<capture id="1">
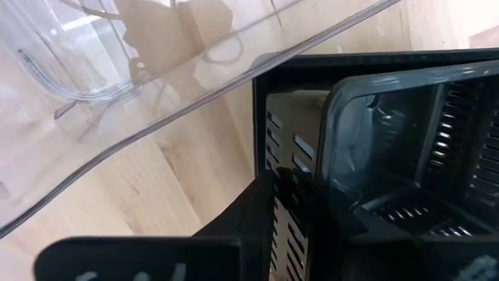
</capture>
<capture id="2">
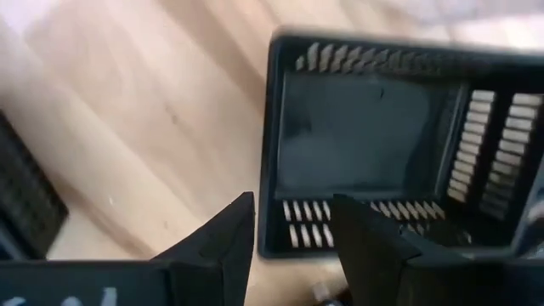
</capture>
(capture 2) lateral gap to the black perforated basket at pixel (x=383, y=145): right by 7 centimetres
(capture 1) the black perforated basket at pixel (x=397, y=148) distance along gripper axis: 9 centimetres
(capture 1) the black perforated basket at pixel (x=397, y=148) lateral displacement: right by 9 centimetres
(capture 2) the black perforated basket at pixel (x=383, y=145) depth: 21 centimetres
